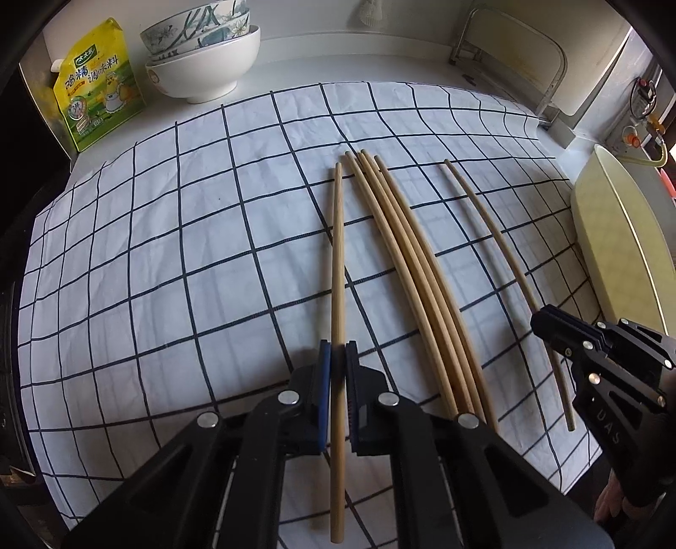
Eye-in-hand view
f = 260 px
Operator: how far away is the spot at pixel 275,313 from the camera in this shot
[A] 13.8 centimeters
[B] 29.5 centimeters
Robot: [A]
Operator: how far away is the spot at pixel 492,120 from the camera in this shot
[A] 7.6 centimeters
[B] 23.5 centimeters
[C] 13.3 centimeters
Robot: [B]
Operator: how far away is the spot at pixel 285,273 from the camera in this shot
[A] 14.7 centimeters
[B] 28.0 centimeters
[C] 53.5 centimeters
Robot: [A]
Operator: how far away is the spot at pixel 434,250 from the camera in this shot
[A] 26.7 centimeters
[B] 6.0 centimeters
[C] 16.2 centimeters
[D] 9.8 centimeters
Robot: [C]
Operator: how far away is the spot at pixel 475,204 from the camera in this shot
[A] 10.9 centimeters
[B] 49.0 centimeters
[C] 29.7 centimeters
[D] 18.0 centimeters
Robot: [D]
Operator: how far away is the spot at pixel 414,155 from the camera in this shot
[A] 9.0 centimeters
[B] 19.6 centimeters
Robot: [B]
